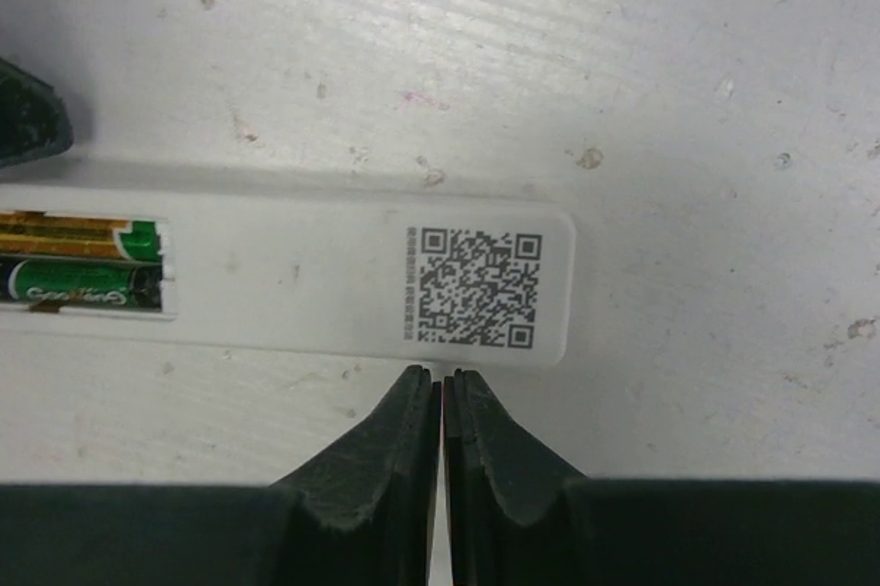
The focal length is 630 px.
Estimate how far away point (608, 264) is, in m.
0.152
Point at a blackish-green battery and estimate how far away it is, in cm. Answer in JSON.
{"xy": [12, 279], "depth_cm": 14.5}
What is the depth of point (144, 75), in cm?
15.0
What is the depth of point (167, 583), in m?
0.030
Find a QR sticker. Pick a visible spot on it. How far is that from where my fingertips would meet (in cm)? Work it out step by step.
Where the fingertips would meet: pixel (440, 378), depth ≈ 14.9 cm
QR sticker: pixel (472, 266), depth ≈ 13.3 cm
Ahead = object depth − fingertip depth = 13.3 − 14.9 = -1.6 cm
Right of the fingertips ≈ 0.7 cm
Down from the fingertips ≈ -2.5 cm
Distance = √(ahead² + right² + down²) = √((-1.6)² + 0.7² + (-2.5)²) = 3.0 cm
